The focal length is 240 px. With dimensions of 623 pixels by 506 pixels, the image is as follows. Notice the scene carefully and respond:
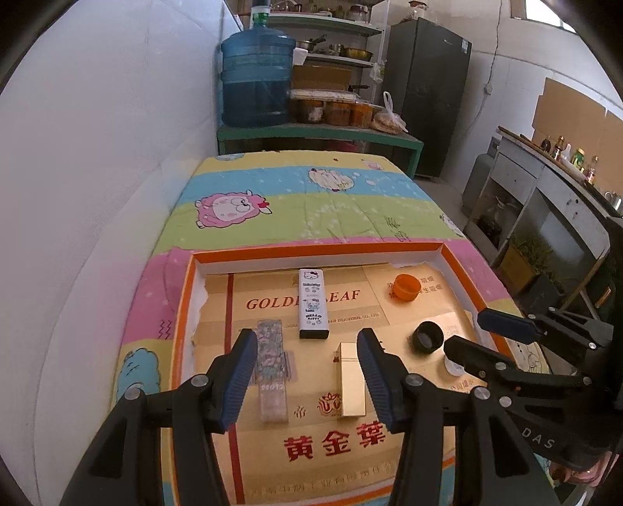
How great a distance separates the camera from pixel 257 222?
325 mm

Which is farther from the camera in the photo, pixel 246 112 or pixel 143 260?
pixel 246 112

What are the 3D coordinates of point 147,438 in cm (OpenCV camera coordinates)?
(-5.3, 5.5, 5.0)

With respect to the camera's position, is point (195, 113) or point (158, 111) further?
point (195, 113)

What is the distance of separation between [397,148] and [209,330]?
6.578 ft

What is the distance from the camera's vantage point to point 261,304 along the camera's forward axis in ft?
0.745

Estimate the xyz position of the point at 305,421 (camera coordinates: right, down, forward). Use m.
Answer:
(-0.002, 0.112, 0.155)

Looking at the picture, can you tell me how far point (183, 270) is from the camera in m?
0.250

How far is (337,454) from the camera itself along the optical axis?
0.449ft

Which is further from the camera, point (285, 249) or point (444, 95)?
point (444, 95)

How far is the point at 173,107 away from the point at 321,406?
499mm

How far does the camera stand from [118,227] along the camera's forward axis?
0.202 m

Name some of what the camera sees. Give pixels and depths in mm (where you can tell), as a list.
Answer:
- gold box (352, 379): 163 mm
- clear patterned box (270, 370)
- white box (313, 303): 215 mm
- shallow orange-rimmed tray (183, 324): 179 mm
- cartoon-print cloth (311, 209): 355 mm
- blue water jug (257, 78)

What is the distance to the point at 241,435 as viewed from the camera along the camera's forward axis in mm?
142

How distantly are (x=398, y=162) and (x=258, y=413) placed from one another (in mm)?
2083

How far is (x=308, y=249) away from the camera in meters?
0.247

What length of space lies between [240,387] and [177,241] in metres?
0.265

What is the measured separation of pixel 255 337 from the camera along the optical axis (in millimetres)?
119
